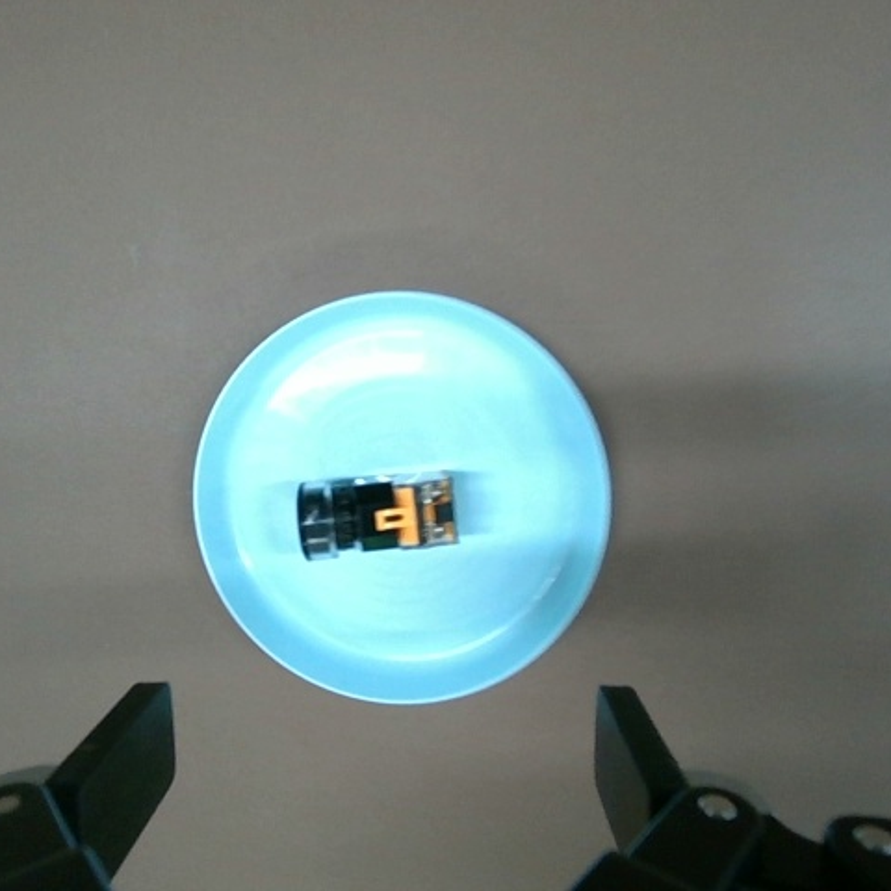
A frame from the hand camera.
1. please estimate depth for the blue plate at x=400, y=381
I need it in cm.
33 centimetres
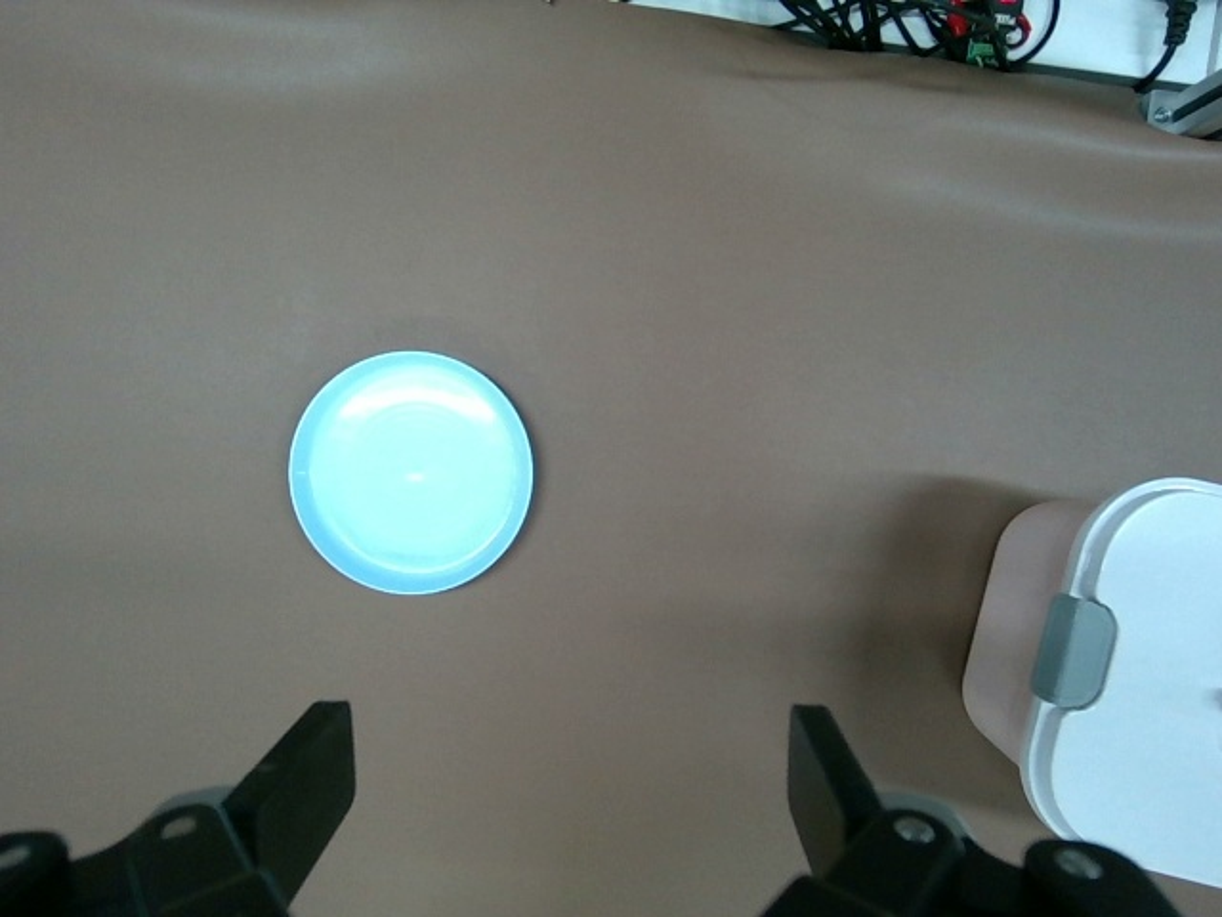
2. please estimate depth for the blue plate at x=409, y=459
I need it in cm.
57 centimetres
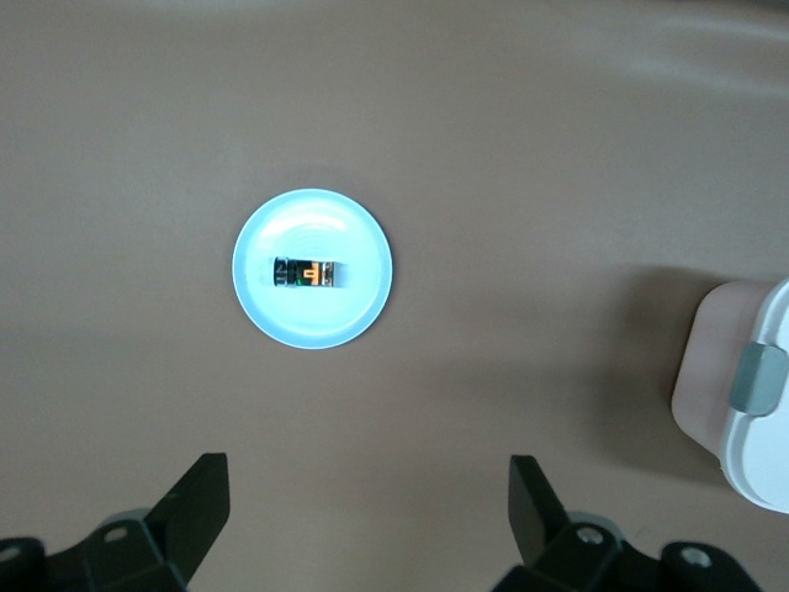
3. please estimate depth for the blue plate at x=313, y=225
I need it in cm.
56 centimetres
